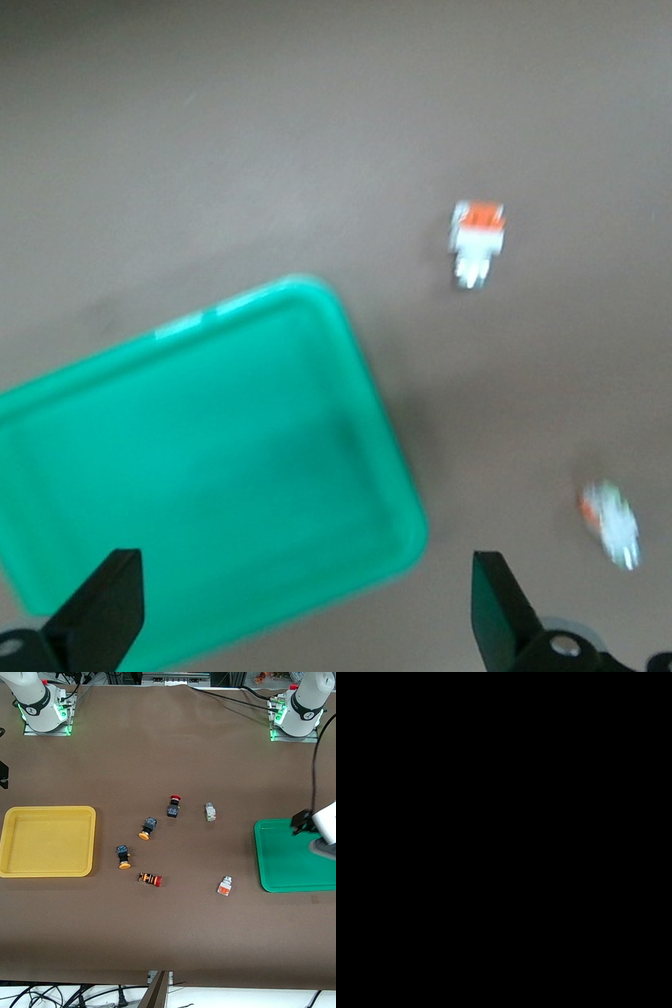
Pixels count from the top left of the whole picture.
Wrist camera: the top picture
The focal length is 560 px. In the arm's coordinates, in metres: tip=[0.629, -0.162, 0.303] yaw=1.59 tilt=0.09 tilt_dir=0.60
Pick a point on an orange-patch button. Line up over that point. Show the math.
Orange-patch button: at (477, 238)
Spot straight below the gripper: (314, 367)
Error right in the image: about 0.133 m
Error up in the image: about 0.103 m
Image right, in the arm's axes = (cos(yaw), sin(yaw)) = (cos(1.59), sin(1.59)) = (-0.019, 1.000)
Image up, in the arm's axes = (-sin(yaw), cos(yaw)) = (-1.000, -0.019)
Move = error right * image right + error up * image up = 0.133 * (-0.019, 1.000) + 0.103 * (-1.000, -0.019) = (-0.106, 0.131) m
Target = tip + move = (0.629, -0.162) + (-0.106, 0.131) = (0.523, -0.031) m
Length of the move = sqrt((-0.106)^2 + 0.131^2) = 0.169 m
Lined up to begin with (within 0.02 m)? 0.169 >= 0.02, so no
